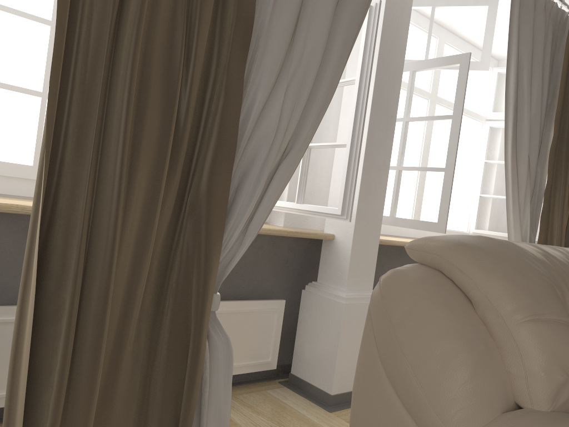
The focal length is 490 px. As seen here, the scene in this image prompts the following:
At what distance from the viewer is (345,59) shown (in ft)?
5.62

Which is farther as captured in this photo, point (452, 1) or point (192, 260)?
point (452, 1)

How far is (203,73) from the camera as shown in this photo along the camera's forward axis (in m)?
1.38

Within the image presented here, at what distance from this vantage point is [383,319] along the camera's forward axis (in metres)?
1.27

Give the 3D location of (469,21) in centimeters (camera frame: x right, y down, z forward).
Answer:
(124, -129, 330)

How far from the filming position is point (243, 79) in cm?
138

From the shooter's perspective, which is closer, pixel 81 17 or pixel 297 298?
pixel 81 17

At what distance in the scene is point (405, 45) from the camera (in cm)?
247

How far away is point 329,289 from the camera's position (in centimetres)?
241

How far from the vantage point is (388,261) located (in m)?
3.14

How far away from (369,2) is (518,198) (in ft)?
4.68

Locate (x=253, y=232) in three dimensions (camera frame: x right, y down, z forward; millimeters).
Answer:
(-97, 58, 1524)

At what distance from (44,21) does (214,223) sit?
3.73 ft

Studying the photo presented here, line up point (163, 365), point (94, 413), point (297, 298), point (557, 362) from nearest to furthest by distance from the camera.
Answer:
point (557, 362) → point (94, 413) → point (163, 365) → point (297, 298)

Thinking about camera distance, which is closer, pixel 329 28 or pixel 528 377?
pixel 528 377

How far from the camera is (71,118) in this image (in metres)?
1.14

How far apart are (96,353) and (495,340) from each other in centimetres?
93

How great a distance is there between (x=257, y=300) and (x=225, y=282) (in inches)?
6.9

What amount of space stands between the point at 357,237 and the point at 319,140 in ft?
1.96

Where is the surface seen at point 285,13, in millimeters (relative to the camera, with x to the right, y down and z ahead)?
(3, -616, 1520)

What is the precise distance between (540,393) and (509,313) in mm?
177

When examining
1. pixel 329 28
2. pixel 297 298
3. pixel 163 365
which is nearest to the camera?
pixel 163 365

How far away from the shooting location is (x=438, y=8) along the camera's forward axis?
2881 mm
